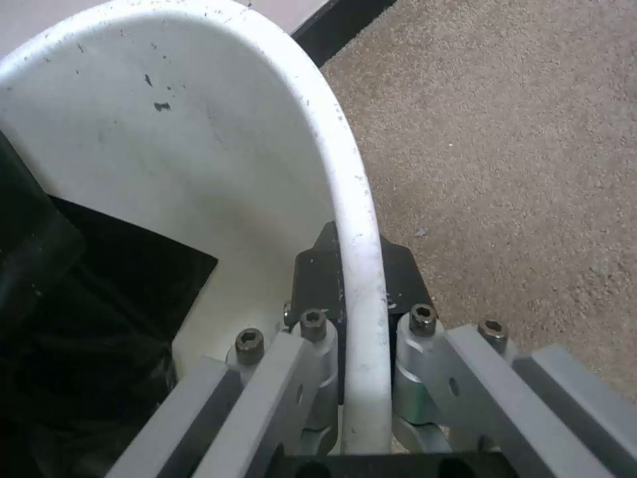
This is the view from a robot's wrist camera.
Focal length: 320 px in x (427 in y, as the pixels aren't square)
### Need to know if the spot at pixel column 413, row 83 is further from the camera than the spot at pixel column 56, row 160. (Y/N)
Y

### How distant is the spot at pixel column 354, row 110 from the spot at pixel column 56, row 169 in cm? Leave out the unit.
34.8

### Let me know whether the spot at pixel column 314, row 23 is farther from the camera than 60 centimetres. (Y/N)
N

